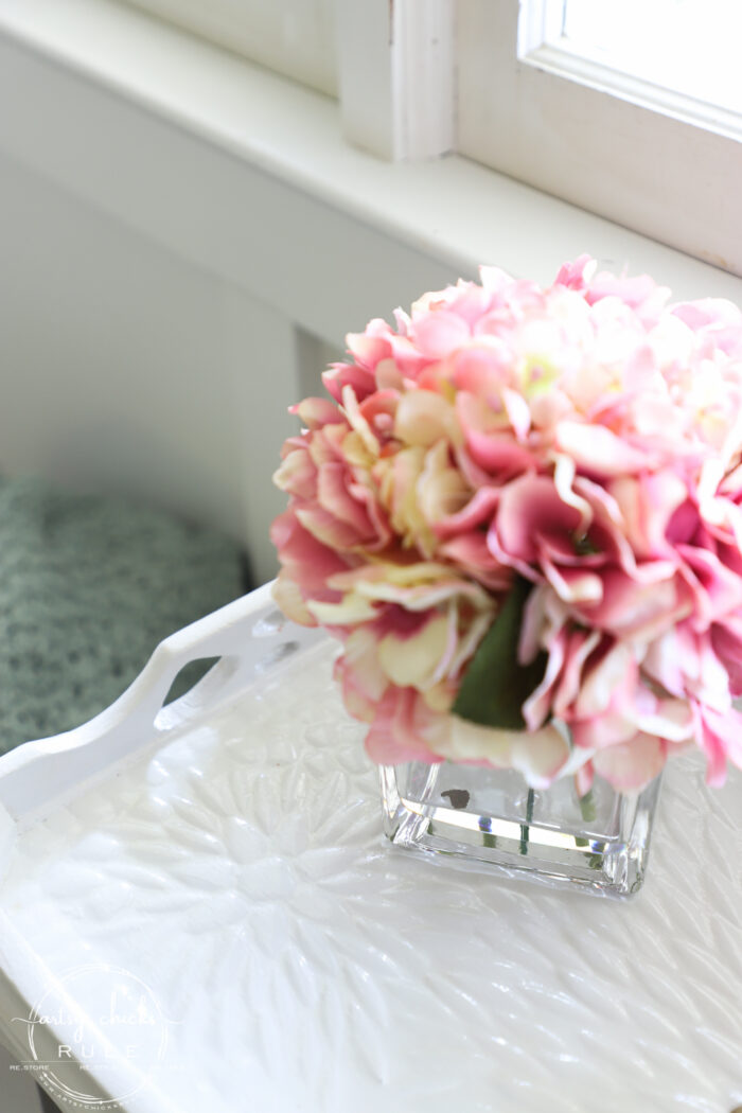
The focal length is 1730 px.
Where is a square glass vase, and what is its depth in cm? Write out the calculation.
Pixel: (520, 826)
Endpoints: (383, 799), (648, 848)
Size in pixels = √((648 - 383)² + (848 - 799)²) = 269 px
True size ≈ 10.6 cm
Depth = focal length × true size / size in pixels = 1730 × 10.6 / 269 = 68.2 cm
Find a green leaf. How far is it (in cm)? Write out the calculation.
Pixel: (500, 670)
Endpoints: (488, 726), (522, 579)
Size in pixels = √((522 - 488)² + (726 - 579)²) = 151 px
True size ≈ 4.6 cm
Depth = focal length × true size / size in pixels = 1730 × 4.6 / 151 = 52.7 cm
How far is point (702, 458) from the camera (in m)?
0.529
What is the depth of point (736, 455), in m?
0.555
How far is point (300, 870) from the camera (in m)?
0.698
